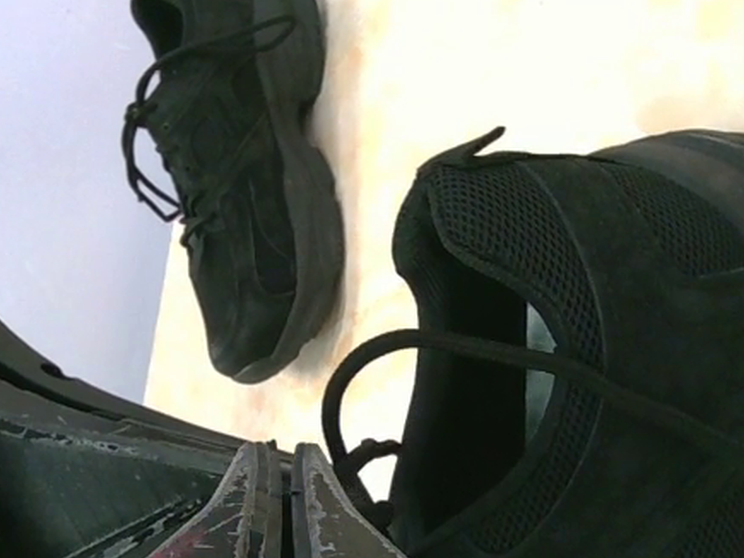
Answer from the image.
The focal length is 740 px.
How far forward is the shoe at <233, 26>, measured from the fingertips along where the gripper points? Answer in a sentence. To be level with the shoe at <233, 26>, the gripper must still advance 36.1 centimeters.
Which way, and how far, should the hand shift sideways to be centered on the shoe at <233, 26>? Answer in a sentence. The left/right gap between the gripper fingers and the shoe at <233, 26> measures 3.9 centimeters left.
